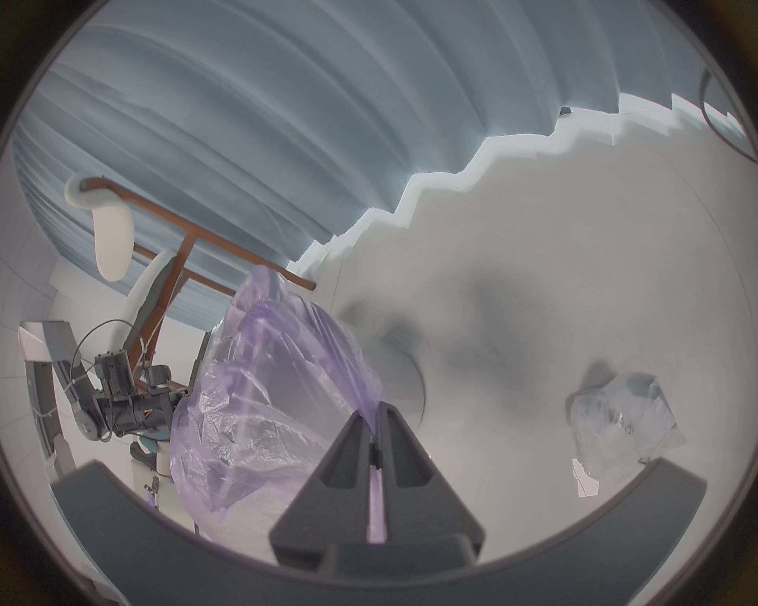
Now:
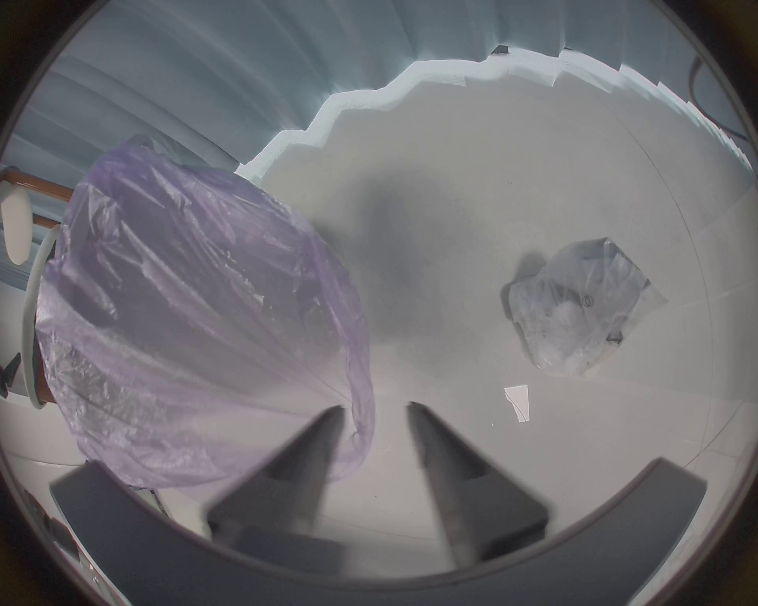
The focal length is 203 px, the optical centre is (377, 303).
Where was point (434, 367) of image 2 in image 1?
[497, 460]
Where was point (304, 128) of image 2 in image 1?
[392, 211]
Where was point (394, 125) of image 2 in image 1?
[475, 215]
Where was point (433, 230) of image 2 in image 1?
[512, 335]
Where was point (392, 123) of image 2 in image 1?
[473, 212]
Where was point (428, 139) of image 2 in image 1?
[508, 233]
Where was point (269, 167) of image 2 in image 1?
[359, 236]
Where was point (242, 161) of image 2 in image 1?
[336, 233]
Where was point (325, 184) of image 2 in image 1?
[413, 272]
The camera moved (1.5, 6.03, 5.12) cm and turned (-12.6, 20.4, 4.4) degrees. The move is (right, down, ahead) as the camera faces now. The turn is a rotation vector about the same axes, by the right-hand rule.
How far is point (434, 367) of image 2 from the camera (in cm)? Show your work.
Same point in image 1: (497, 460)
Lens distortion: too large to triangulate
Depth by eye ≈ 20.0 cm
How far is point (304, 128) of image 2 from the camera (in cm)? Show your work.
Same point in image 1: (392, 211)
Lens distortion: too large to triangulate
Depth by eye ≈ 33.9 cm
